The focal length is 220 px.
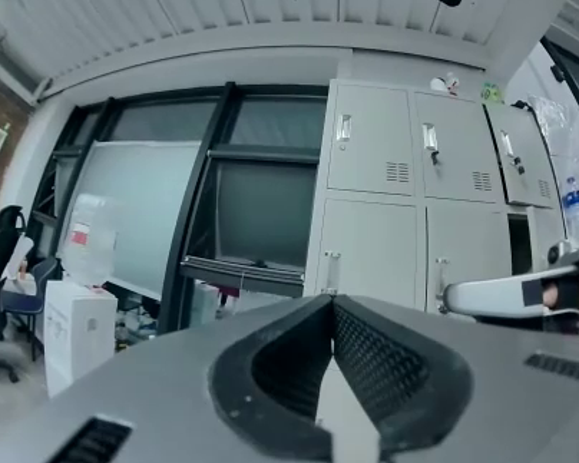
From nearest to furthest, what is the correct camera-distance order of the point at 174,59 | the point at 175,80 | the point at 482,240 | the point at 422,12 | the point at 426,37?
the point at 482,240 < the point at 422,12 < the point at 426,37 < the point at 174,59 < the point at 175,80

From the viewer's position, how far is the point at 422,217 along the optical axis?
0.53 metres

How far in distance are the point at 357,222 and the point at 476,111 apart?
2.125 ft

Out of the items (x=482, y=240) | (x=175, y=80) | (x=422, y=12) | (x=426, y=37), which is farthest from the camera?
(x=175, y=80)

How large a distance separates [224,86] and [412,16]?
165.3 cm

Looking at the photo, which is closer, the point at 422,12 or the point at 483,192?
the point at 483,192

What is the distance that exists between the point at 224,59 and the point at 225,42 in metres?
0.15

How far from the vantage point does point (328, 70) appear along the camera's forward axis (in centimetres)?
134.2

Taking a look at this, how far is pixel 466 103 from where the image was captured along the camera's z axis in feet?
1.78

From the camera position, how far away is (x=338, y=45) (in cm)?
115.0

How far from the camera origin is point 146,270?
1538mm

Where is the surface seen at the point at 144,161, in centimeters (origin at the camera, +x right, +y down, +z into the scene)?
(-131.7, -56.9, 171.6)

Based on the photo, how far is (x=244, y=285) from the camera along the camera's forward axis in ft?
4.33

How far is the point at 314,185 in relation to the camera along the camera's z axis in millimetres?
1411

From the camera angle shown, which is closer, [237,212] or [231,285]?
[231,285]

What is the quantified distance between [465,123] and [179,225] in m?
1.64

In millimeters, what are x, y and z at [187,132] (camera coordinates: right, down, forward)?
(-937, -837, 1728)

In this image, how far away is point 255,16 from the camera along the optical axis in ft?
3.89

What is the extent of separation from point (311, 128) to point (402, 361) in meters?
1.71

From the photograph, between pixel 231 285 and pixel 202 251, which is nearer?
pixel 231 285

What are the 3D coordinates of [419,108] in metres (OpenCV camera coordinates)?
(0.444, -0.419, 0.578)

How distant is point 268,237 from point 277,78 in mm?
1293

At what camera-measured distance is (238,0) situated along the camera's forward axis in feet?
3.46
